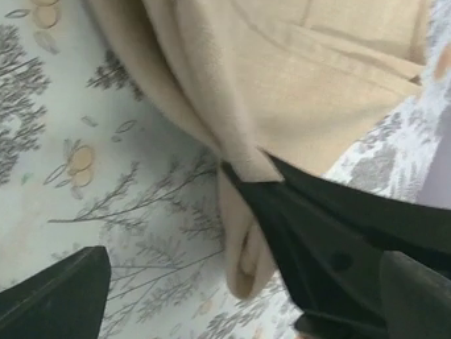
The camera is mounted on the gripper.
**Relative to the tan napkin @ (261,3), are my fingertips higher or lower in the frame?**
lower

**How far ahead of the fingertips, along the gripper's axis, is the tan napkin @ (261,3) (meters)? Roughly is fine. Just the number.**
0.13

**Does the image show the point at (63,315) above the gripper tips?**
no

